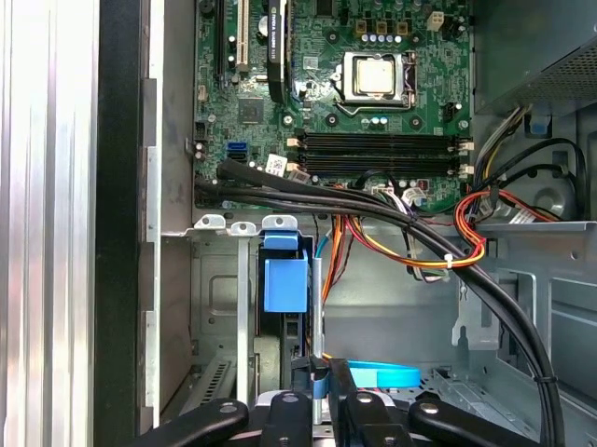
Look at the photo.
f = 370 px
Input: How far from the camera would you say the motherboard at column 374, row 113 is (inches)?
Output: 12.9 inches.
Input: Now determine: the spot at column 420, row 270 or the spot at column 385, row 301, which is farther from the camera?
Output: The spot at column 385, row 301.
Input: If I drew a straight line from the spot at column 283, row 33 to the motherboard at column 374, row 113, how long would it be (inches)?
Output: 4.4 inches.
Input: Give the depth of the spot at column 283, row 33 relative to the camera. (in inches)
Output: 10.1 inches.
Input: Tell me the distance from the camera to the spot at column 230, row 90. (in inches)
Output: 12.7 inches.
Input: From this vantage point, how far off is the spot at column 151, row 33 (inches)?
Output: 6.8 inches.
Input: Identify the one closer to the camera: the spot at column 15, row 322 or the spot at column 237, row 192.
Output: The spot at column 237, row 192.
